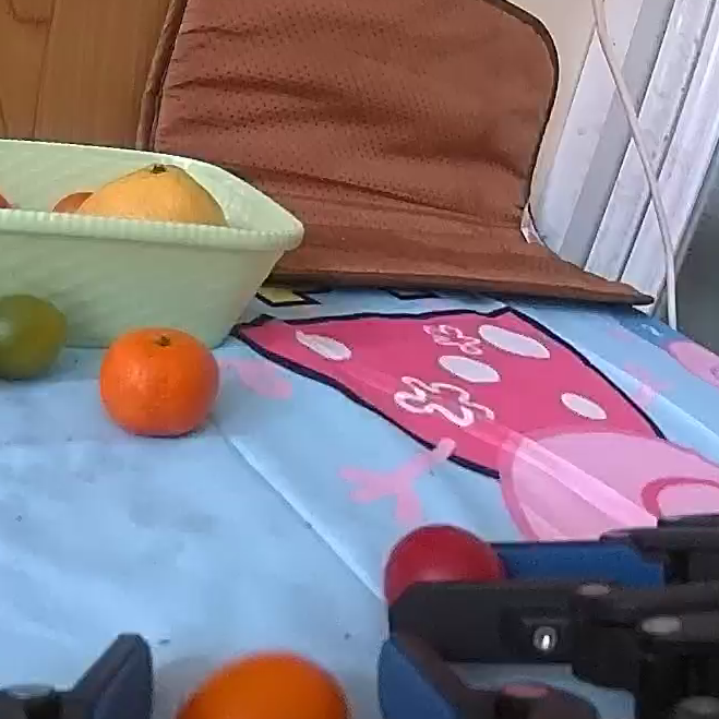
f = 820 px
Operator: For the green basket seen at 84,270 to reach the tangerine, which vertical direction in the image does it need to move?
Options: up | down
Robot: down
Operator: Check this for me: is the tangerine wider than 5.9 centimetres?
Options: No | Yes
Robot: No
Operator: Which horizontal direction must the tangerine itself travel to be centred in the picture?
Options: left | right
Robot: right
